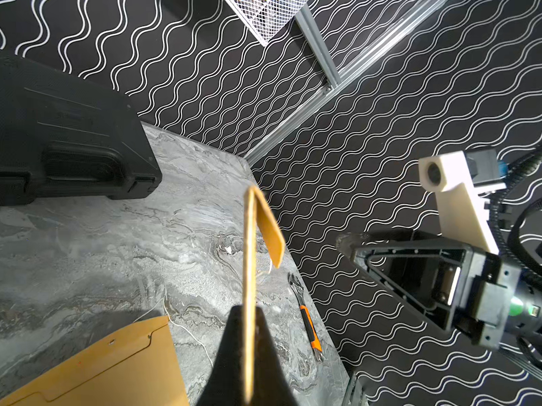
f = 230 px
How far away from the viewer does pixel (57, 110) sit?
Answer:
Maybe 25.9 centimeters.
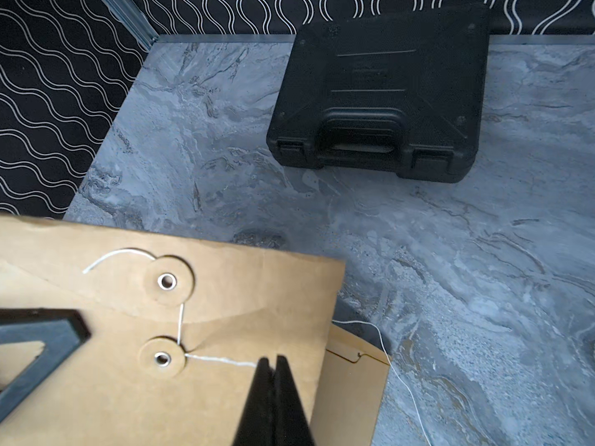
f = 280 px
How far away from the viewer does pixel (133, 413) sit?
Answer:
Maybe 14.7 centimeters.
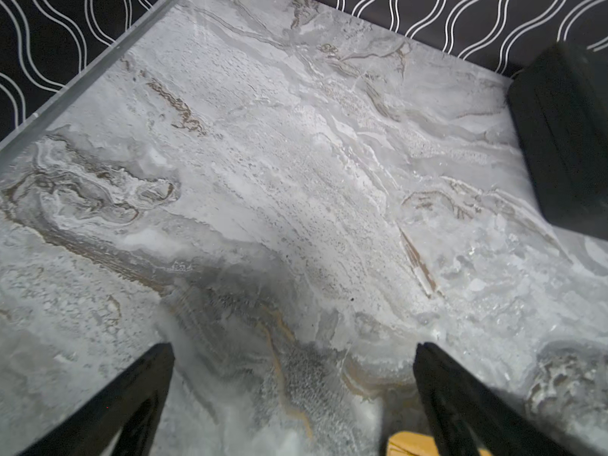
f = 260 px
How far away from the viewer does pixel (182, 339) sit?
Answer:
Maybe 14.6 centimeters.
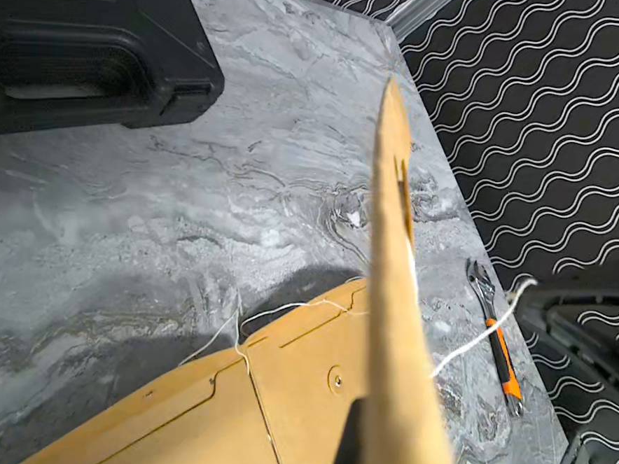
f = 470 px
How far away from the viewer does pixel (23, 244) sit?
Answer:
Maybe 33.6 centimeters.
